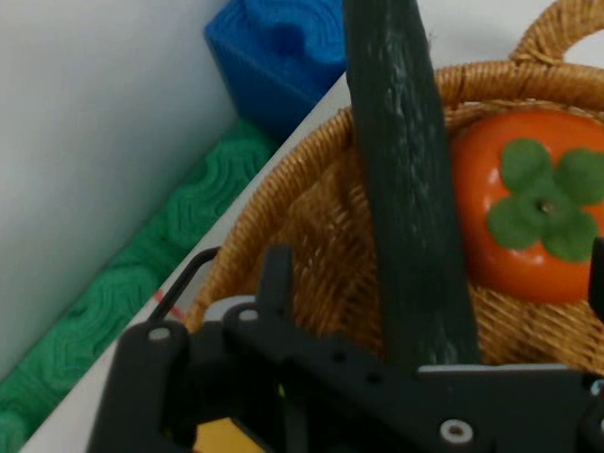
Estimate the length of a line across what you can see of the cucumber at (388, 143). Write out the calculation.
Actual span: about 3.5 cm
Opposite edges: (357, 147), (445, 136)
Span in the image = sqrt((445 - 357)^2 + (147 - 136)^2) = 89 px
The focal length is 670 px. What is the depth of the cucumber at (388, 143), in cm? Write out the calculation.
Depth = focal length * actual span / span in the image = 670 * 3.5 / 89 = 26.3 cm
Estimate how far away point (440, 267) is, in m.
0.256
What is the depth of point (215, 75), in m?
0.583
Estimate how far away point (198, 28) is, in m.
0.529
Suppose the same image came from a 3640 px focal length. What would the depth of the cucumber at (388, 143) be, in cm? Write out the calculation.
Depth = focal length * actual span / span in the image = 3640 * 3.5 / 89 = 143.1 cm
